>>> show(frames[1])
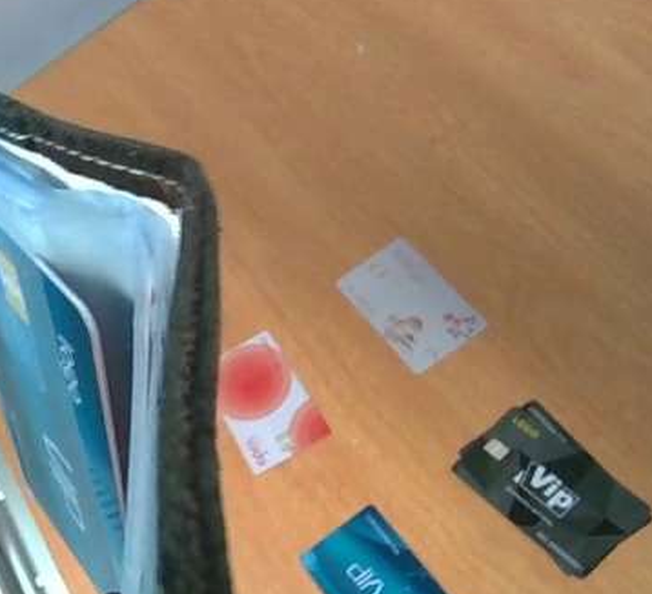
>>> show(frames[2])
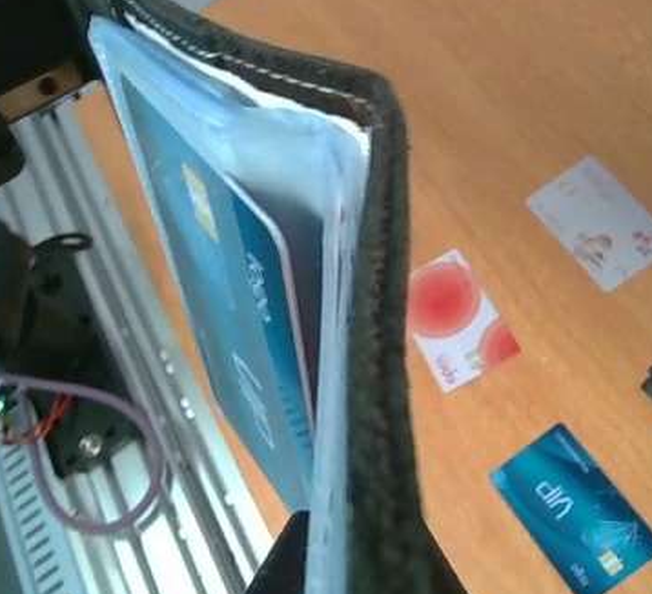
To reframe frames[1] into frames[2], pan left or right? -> Left
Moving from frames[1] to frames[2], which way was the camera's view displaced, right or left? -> Left
